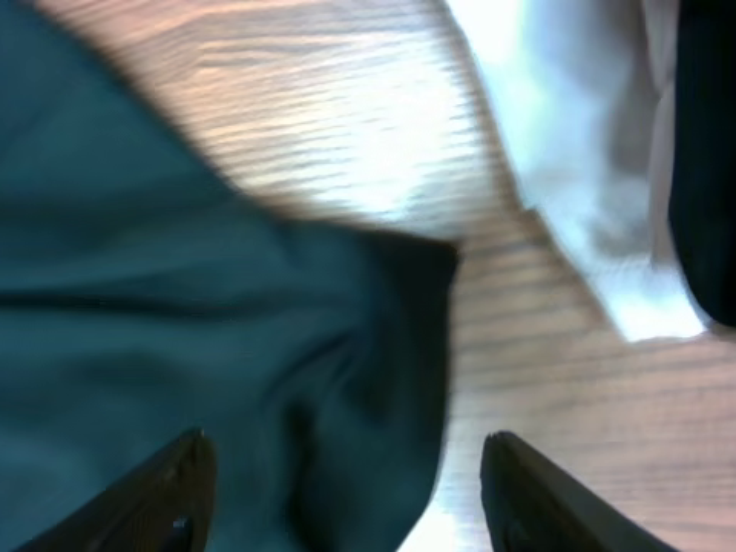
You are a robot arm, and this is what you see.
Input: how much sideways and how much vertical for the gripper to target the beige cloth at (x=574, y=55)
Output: right: 57 millimeters, then up: 69 millimeters
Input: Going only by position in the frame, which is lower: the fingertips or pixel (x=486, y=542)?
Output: pixel (x=486, y=542)
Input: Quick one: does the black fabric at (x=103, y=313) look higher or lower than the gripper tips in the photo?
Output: higher
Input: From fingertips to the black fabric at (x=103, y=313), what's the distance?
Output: 178 millimeters
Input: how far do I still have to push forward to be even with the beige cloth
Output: 65 millimeters
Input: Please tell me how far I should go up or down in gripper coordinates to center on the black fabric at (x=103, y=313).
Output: down: 42 millimeters
